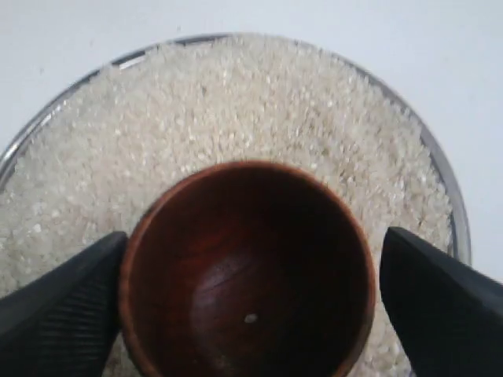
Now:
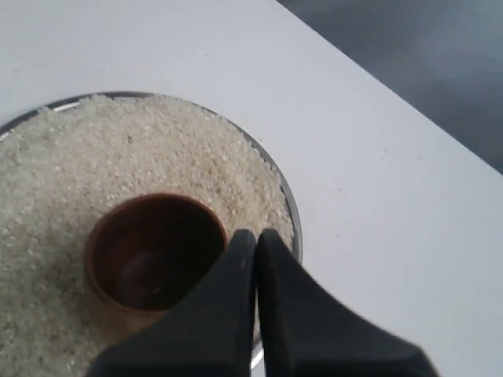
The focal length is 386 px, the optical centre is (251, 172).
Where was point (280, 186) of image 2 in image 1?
[420, 137]
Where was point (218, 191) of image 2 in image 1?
[324, 152]
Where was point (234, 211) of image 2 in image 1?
[351, 179]
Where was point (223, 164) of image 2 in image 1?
[329, 112]
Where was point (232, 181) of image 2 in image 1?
[343, 135]
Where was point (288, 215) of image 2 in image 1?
[439, 180]
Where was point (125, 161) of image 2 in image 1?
[199, 119]
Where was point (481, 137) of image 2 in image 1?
out of view
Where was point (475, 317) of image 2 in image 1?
out of view
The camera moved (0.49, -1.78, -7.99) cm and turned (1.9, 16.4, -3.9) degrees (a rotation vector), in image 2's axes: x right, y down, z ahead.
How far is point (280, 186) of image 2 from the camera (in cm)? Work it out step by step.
Same point in image 1: (420, 137)
Lens distortion: small
Without the rotation = (420, 137) rotated by (-1.9, -16.4, 3.9) degrees = (301, 159)
Parallax in y = 159 - 186 = -27 px
Pixels from centre = 159 - 172 = -13 px
Depth = (focal length · move down - pixels from centre · move ahead) / parallax = (386 · (-1.78) - (-13) · (-7.99)) / (-27) = (-687.08 - 103.87) / (-27) = -790.95 / (-27) = 29.3 cm
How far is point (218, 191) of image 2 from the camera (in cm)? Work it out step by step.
Same point in image 1: (324, 152)
Lens distortion: small
Without the rotation = (324, 152) rotated by (-1.9, -16.4, 3.9) degrees = (213, 166)
Parallax in y = 166 - 191 = -25 px
Pixels from centre = 166 - 172 = -6 px
Depth = (focal length · move down - pixels from centre · move ahead) / parallax = (386 · (-1.78) - (-6) · (-7.99)) / (-25) = (-687.08 - 47.94) / (-25) = -735.02 / (-25) = 29.4 cm
